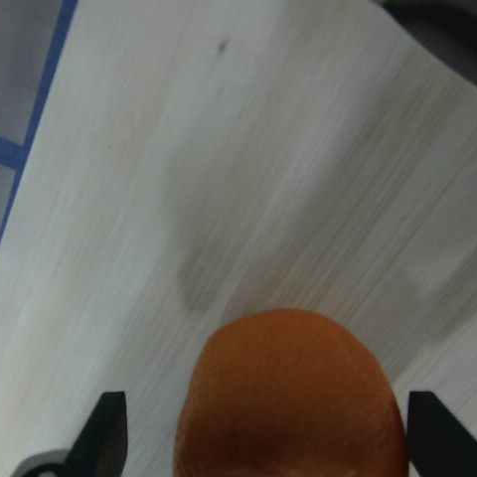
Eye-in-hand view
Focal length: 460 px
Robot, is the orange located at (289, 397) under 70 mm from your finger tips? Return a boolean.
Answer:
True
